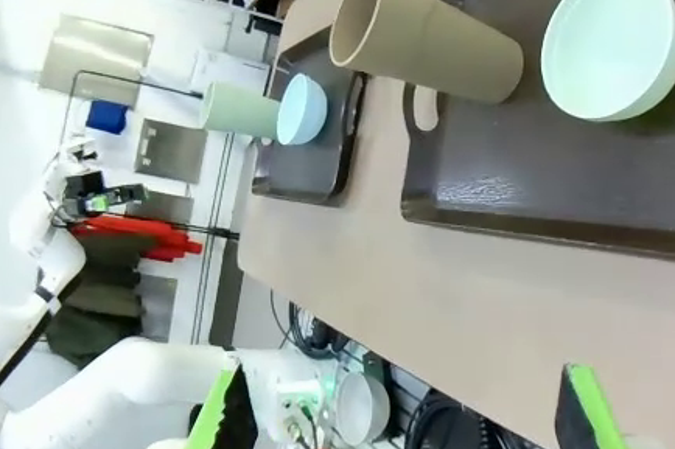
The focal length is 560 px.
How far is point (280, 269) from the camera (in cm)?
95.2
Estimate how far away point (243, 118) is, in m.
0.933
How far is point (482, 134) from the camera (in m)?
0.536
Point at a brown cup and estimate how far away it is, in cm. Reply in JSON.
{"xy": [426, 39], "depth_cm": 43.4}
